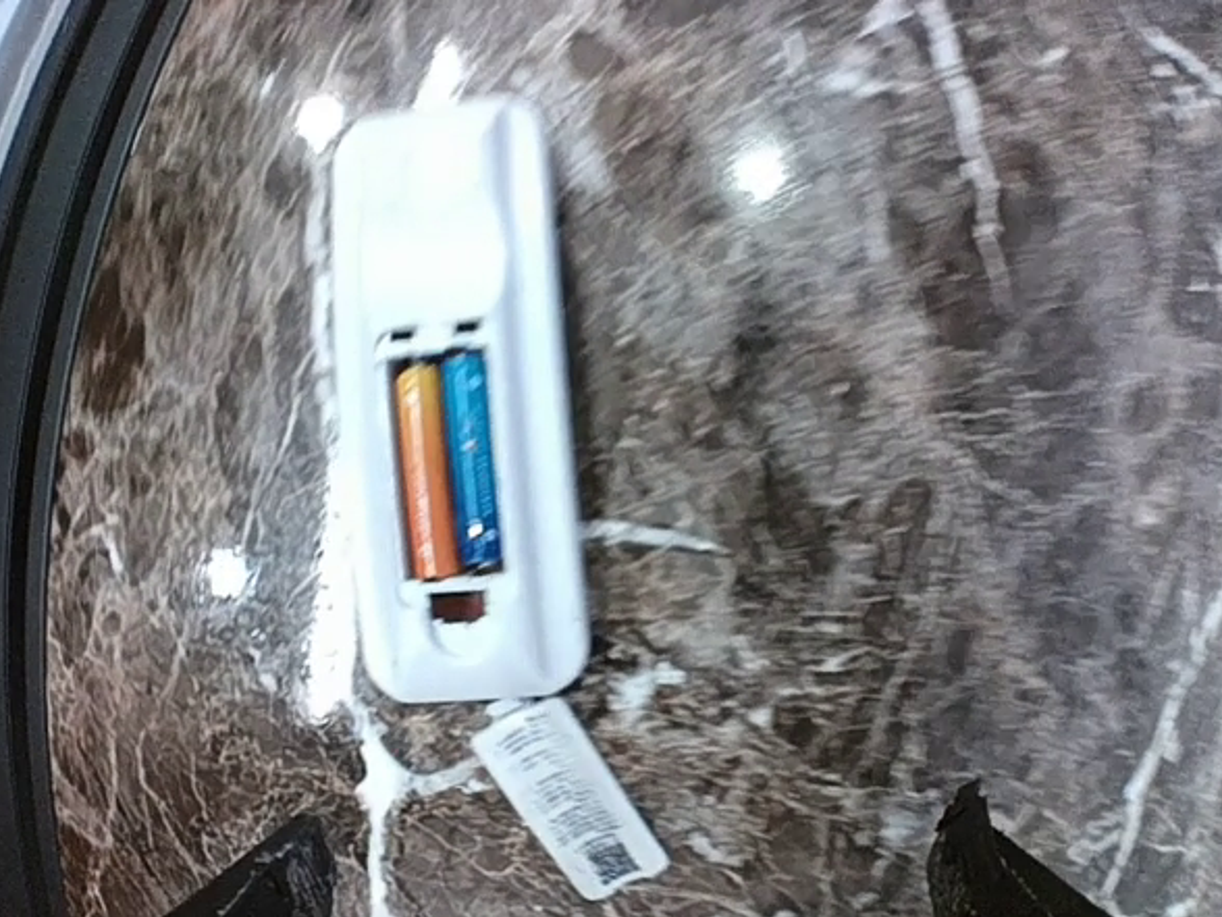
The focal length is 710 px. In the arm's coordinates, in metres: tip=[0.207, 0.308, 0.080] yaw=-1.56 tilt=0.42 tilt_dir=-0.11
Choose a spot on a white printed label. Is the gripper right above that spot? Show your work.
White printed label: at (539, 757)
Going straight down, the gripper lands at: (618, 715)
Error right in the image ≈ -0.018 m
Error up in the image ≈ -0.008 m
Image right, in the arm's axes = (cos(yaw), sin(yaw)) = (cos(-1.56), sin(-1.56)) = (0.011, -1.000)
Image up, in the arm's axes = (-sin(yaw), cos(yaw)) = (1.000, 0.011)
Move = error right × image right + error up × image up = -0.018 × (0.011, -1.000) + (-0.008) × (1.000, 0.011) = (-0.008, 0.018) m
New position = tip + move = (0.207, 0.308) + (-0.008, 0.018) = (0.199, 0.326) m
Length of the move = √((-0.008)² + 0.018²) = 0.01970 m
Lined up (within 0.02 m)? 0.01970 < 0.02, so yes
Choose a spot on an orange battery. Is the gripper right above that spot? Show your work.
Orange battery: at (424, 466)
Going straight down, the gripper lands at: (618, 715)
Error right in the image ≈ -0.038 m
Error up in the image ≈ 0.057 m
Image right, in the arm's axes = (cos(yaw), sin(yaw)) = (cos(-1.56), sin(-1.56)) = (0.011, -1.000)
Image up, in the arm's axes = (-sin(yaw), cos(yaw)) = (1.000, 0.011)
Move = error right × image right + error up × image up = -0.038 × (0.011, -1.000) + 0.057 × (1.000, 0.011) = (0.057, 0.039) m
New position = tip + move = (0.207, 0.308) + (0.057, 0.039) = (0.264, 0.347) m
Length of the move = √(0.057² + 0.039²) = 0.069 m
Lined up (within 0.02 m)? 0.069 ≥ 0.02, so no
